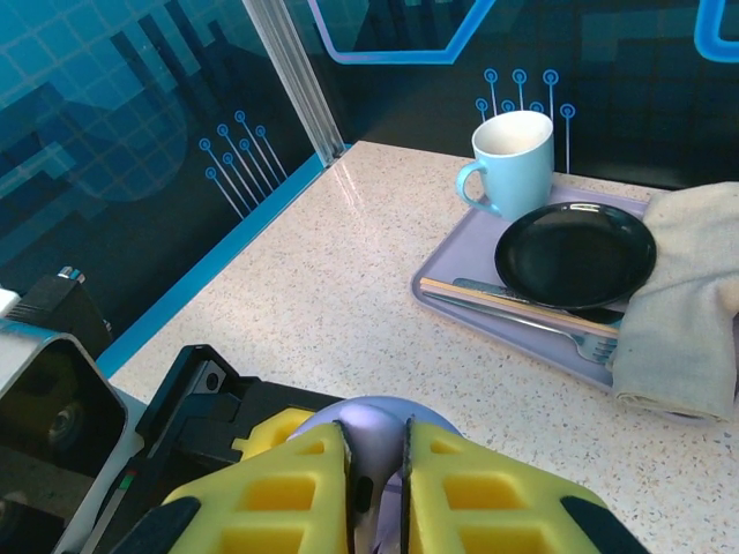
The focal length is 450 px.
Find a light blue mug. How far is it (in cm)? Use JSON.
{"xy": [514, 143], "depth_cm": 50.8}
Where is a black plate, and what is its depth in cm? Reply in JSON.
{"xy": [573, 254], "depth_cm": 46.3}
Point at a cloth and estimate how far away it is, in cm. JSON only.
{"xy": [676, 352], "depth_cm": 33.8}
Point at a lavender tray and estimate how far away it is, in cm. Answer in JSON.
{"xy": [465, 254], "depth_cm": 52.3}
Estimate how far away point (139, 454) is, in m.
0.13
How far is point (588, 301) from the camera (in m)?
0.42
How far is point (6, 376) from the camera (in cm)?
7.5
